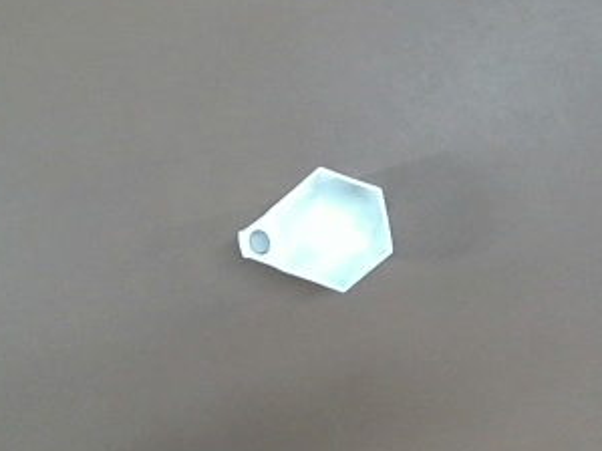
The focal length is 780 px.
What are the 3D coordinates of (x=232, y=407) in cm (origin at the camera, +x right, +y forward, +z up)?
(-5.6, 66.0, -15.4)

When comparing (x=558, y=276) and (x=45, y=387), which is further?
(x=45, y=387)

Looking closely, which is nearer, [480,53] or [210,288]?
[480,53]

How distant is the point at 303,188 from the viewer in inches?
24.82

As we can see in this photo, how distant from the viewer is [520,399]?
2.045ft

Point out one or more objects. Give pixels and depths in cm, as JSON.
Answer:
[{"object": "cup", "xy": [323, 232], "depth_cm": 63.1}]

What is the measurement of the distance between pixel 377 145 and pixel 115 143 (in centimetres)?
21.2

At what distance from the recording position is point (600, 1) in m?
0.59

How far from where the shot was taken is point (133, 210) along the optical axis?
0.66 metres

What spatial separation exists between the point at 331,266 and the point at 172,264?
133 mm

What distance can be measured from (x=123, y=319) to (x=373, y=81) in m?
0.28

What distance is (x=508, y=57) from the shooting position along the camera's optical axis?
1.990 ft

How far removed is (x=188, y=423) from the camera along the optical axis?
26.25 inches

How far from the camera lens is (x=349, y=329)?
64.1cm

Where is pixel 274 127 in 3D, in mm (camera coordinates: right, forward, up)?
(-19, 638, 78)

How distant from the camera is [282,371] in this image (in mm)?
652

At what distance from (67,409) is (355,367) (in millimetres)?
248

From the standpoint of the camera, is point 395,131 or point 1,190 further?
point 1,190
